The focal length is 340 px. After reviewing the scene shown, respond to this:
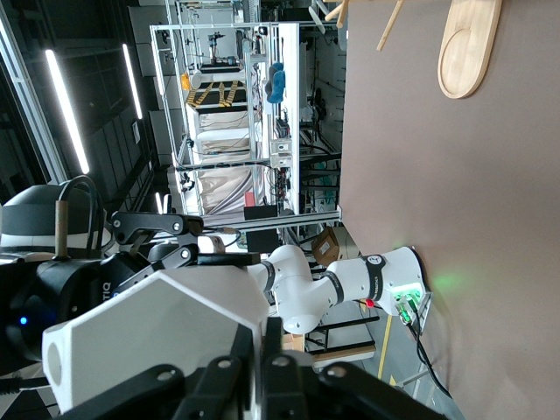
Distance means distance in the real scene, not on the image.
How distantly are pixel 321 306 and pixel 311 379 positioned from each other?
792 mm

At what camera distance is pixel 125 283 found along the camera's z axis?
22.1cm

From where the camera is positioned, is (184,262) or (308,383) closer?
(308,383)

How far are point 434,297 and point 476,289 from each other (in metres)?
0.184

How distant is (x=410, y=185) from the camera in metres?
0.969

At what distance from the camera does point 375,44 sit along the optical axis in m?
1.094

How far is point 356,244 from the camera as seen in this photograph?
4.908 ft

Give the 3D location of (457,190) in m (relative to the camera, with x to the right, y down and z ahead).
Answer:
(0.395, -0.048, 0.760)

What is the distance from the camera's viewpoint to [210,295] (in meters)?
0.152

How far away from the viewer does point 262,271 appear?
89.2 cm

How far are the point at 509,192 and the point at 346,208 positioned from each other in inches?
38.69

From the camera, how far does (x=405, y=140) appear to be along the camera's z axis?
0.971 m

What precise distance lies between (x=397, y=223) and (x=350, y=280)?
0.286 metres

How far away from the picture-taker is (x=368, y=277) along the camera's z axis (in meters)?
0.931

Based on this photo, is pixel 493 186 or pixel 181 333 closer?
pixel 181 333

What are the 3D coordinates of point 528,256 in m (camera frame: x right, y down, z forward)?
(0.429, 0.079, 0.583)

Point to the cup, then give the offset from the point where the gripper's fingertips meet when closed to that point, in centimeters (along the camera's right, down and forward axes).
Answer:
(158,336), offset (-4.5, -0.3, -1.2)
